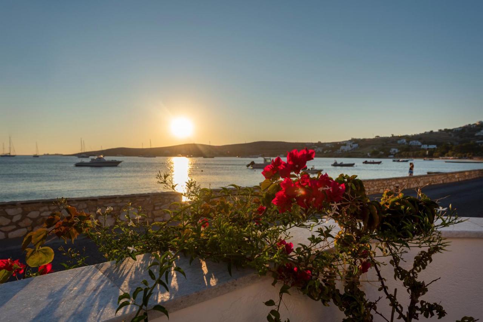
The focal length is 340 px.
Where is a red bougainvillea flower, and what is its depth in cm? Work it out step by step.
Location: (299, 158)
Opposite edges: (289, 165), (314, 150)
Span in the image = sqrt((314 - 289)^2 + (165 - 150)^2) = 29 px
Real span ≈ 8.2 cm
Depth = focal length * real span / span in the image = 340 * 8.2 / 29 = 96.1 cm
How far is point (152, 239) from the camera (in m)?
0.992
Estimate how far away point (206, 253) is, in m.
0.929
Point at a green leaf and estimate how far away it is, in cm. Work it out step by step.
Location: (39, 256)
Opposite edges: (25, 259), (53, 253)
Span in the image = sqrt((53 - 25)^2 + (259 - 253)^2) = 29 px
Real span ≈ 7.6 cm
Depth = focal length * real span / span in the image = 340 * 7.6 / 29 = 89.1 cm
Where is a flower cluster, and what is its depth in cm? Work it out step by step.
Location: (302, 184)
Opposite edges: (265, 167), (340, 200)
Span in the image = sqrt((340 - 265)^2 + (200 - 167)^2) = 82 px
Real span ≈ 20.6 cm
Depth = focal length * real span / span in the image = 340 * 20.6 / 82 = 85.4 cm
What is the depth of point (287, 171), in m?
0.921
